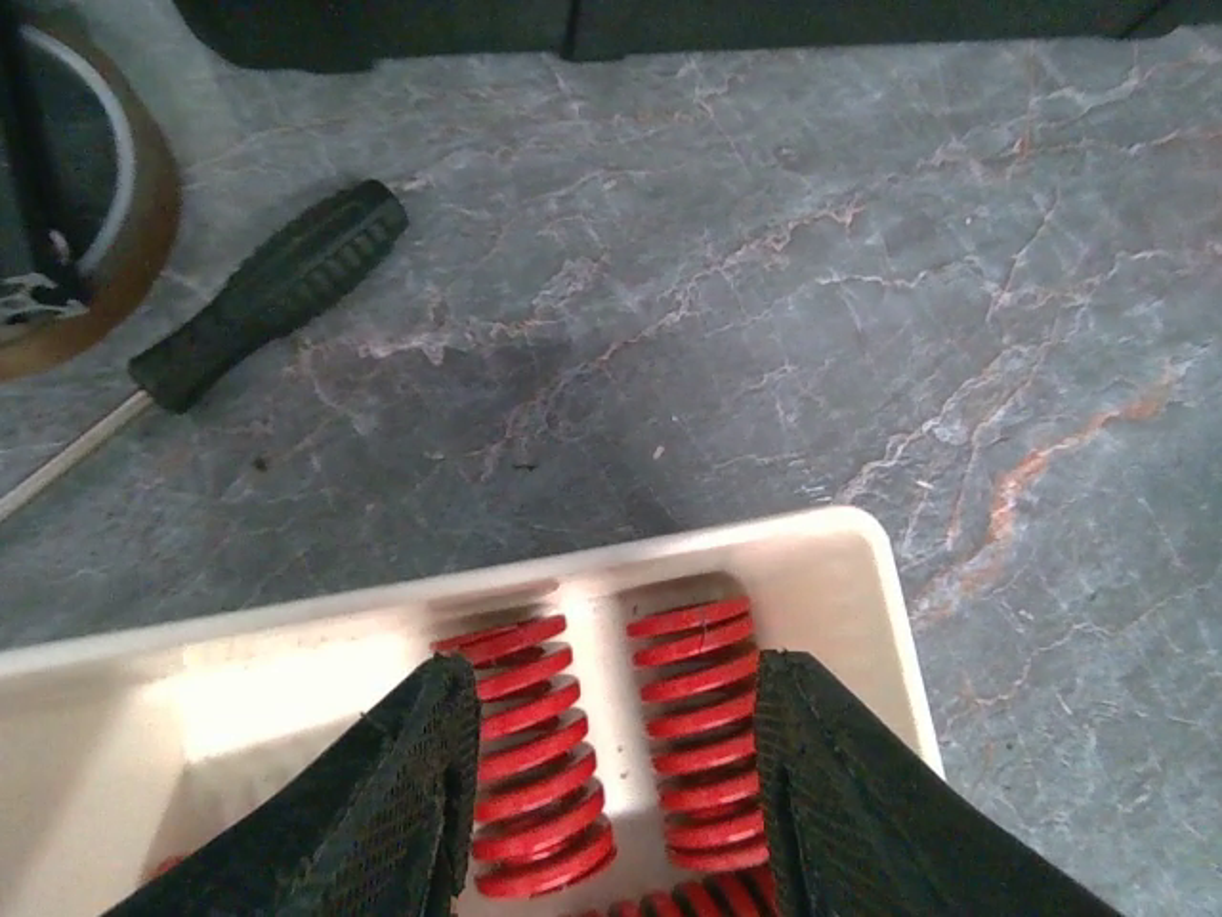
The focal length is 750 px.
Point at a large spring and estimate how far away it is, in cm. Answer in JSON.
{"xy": [701, 650], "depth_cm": 15.4}
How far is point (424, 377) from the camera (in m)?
0.189
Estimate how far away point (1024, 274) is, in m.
0.223
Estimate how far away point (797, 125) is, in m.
0.221
